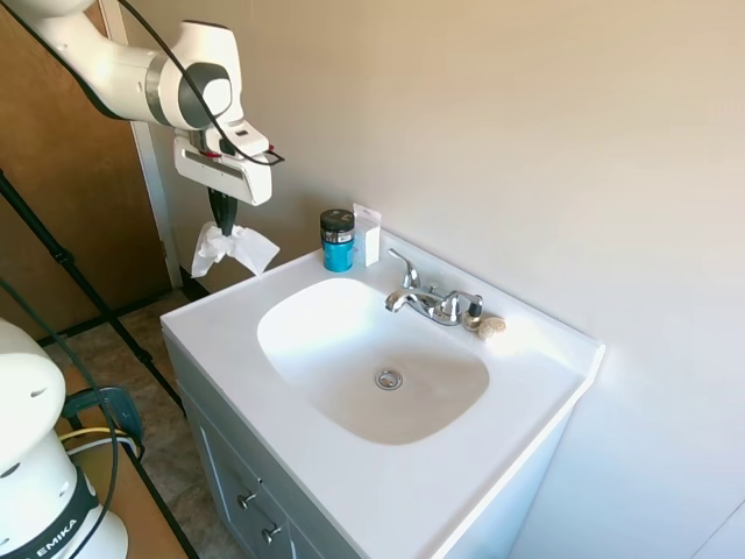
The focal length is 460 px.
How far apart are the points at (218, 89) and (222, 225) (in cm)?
27.2
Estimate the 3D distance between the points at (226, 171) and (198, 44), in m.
0.19
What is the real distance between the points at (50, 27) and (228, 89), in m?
0.22
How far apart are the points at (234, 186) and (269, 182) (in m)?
0.06
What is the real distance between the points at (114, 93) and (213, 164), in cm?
18.8
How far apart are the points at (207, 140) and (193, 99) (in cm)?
11.9
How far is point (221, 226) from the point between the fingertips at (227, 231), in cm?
1.8
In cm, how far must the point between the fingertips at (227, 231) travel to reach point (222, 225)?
2.2
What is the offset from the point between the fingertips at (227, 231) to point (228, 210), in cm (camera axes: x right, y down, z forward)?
1.6, -3.3, -4.3
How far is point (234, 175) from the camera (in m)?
0.75
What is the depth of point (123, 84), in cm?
59.3
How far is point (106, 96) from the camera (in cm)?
60.3
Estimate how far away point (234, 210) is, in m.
0.83
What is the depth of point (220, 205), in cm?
81.4
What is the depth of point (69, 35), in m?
0.52
